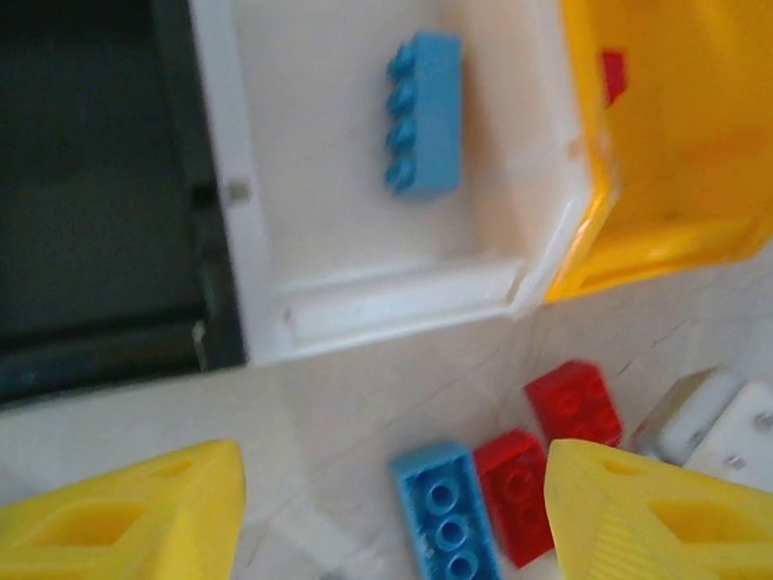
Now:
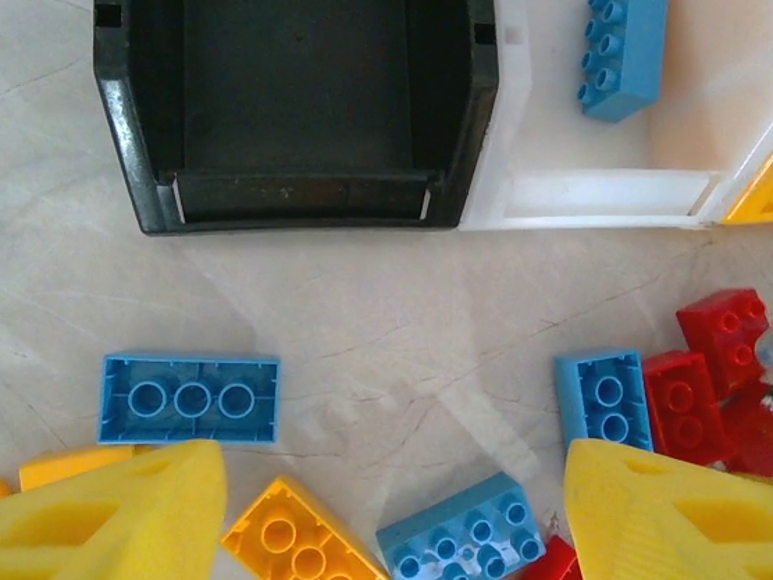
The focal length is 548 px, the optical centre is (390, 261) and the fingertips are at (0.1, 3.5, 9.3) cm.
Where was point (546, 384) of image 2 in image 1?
[385, 489]
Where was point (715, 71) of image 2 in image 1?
[511, 154]
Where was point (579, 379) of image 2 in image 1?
[407, 493]
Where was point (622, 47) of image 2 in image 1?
[414, 134]
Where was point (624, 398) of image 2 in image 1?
[460, 500]
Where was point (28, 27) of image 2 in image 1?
out of view
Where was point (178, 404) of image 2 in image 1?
out of view
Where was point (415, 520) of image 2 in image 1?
out of view
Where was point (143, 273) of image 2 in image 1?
out of view
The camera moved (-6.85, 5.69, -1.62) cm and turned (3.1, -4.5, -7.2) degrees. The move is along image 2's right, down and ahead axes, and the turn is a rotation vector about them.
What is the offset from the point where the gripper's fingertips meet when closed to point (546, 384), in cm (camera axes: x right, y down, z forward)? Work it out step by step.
In image 1: (385, 489)
Lens distortion: small
With the camera's turn undone = (385, 489) rotated by (-3.1, 4.5, 7.2) degrees = (397, 525)
Shift in x = 397 - 546 = -149 px
Pixels from centre = 397 - 390 = 7 px
Depth = (focal length × move right - pixels from centre × move ahead) / shift = (548 × (-6.85) - 7 × (-1.62)) / (-149) = (-3753.8 - (-11.34)) / (-149) = -3742.46 / (-149) = 25.1 cm
Right of the camera = (x - centre x) × depth / focal length = (546 - 390) × 25.1 / 548 = 7.1 cm
Down from the camera = (y - centre y) × depth / focal length = (384 - 261) × 25.1 / 548 = 5.6 cm
Offset = (right, down, depth) - fingertips = (7.1, 5.6, 25.1) - (0.1, 3.5, 9.3) = (7.0, 2.1, 15.8) cm
Would closing now pinch that exact spot? no
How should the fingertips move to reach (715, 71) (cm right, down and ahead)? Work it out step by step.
In image 1: (511, 154)
Lens distortion: small
With the camera's turn undone = (511, 154) rotated by (-3.1, 4.5, 7.2) degrees = (567, 201)
Shift in x = 567 - 715 = -148 px
Pixels from centre = 567 - 390 = 177 px
Depth = (focal length × move right - pixels from centre × move ahead) / shift = (548 × (-6.85) - 177 × (-1.62)) / (-148) = (-3753.8 - (-286.74)) / (-148) = -3467.06 / (-148) = 23.4 cm
Right of the camera = (x - centre x) × depth / focal length = (715 - 390) × 23.4 / 548 = 13.9 cm
Down from the camera = (y - centre y) × depth / focal length = (71 - 261) × 23.4 / 548 = -8.1 cm
Offset = (right, down, depth) - fingertips = (13.9, -8.1, 23.4) - (0.1, 3.5, 9.3) = (13.8, -11.6, 14.1) cm
Would closing now pinch that exact spot? no
